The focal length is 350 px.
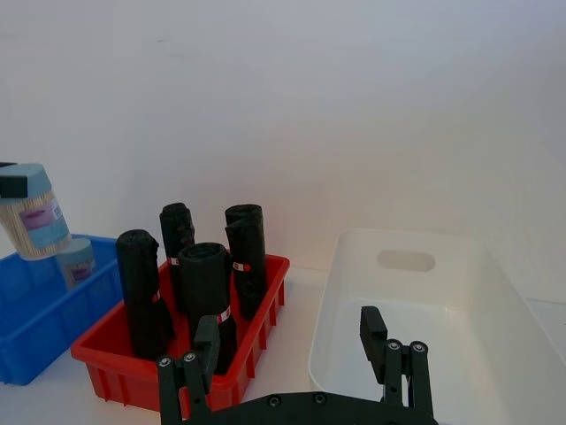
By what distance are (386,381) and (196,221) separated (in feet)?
1.86

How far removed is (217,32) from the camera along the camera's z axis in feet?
1.70

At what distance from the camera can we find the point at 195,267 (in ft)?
1.09

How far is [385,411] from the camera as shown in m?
0.11

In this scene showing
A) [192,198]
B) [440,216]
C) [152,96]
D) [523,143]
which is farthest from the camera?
[192,198]

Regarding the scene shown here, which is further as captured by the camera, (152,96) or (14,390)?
(152,96)

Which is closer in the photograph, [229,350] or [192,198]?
[229,350]

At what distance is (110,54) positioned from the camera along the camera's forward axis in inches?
22.82

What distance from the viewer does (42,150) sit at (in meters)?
0.70

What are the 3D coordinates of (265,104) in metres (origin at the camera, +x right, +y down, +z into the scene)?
(-0.024, -0.168, 0.537)

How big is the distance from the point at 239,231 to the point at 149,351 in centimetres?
17.6

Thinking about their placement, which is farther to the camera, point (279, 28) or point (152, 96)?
point (152, 96)

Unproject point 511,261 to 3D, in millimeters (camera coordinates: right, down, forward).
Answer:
(346, 73, 520)

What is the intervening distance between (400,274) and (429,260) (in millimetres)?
45

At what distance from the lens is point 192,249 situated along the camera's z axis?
353mm

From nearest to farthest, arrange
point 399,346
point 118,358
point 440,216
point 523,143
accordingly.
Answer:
point 399,346 → point 118,358 → point 523,143 → point 440,216

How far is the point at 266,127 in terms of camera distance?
55.0 cm

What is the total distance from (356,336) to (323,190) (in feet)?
0.75

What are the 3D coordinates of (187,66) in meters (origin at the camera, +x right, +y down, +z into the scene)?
(-0.150, -0.232, 0.551)

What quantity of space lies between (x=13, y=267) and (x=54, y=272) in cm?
7.3

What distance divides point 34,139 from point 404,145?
69.8 cm

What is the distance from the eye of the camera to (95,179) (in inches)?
26.98

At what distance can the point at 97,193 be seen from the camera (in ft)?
2.29
